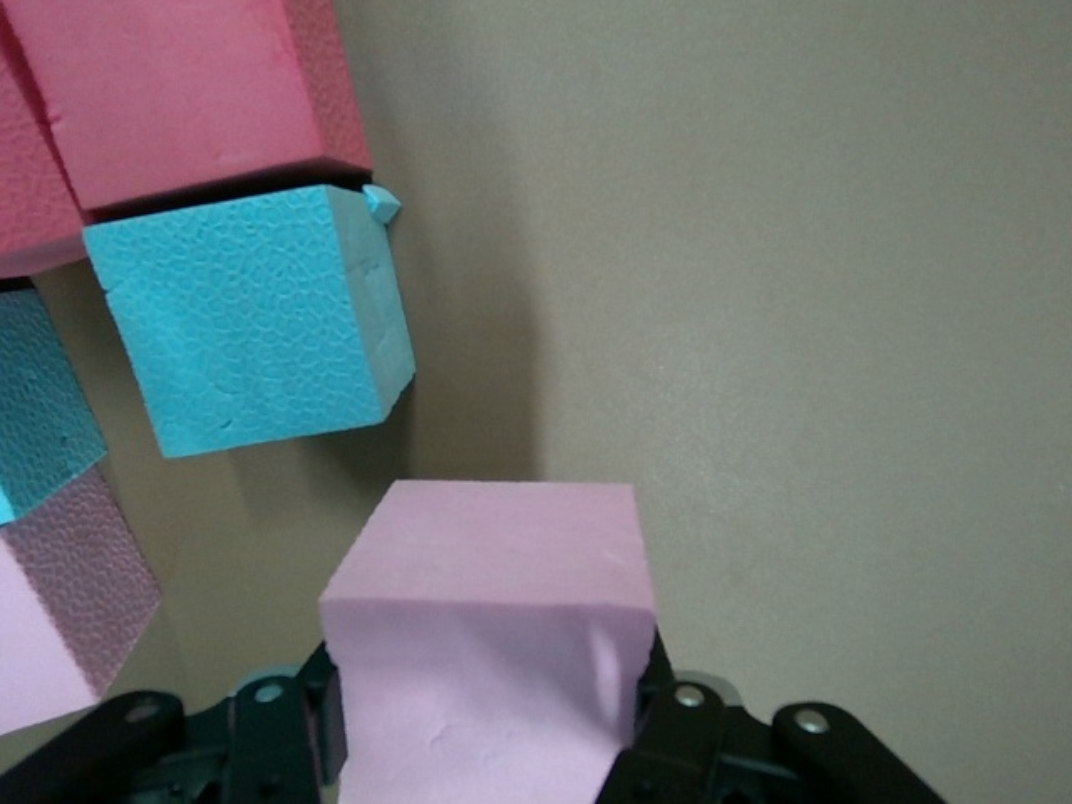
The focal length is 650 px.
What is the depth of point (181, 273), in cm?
15.2
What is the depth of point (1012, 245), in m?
0.22
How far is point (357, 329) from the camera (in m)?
0.16
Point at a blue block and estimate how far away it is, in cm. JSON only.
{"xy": [252, 319], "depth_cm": 15.6}
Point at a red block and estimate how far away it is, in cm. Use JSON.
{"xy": [185, 84], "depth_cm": 14.2}
